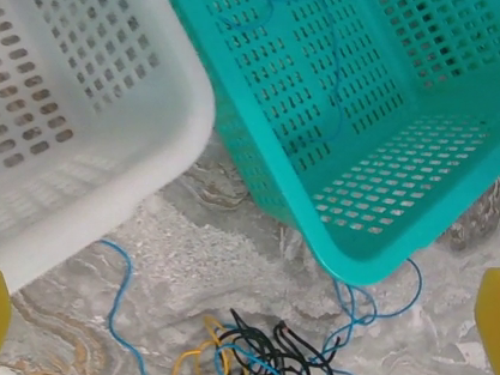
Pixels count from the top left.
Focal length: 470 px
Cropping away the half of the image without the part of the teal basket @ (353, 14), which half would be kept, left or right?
right
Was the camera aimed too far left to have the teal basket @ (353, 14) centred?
yes
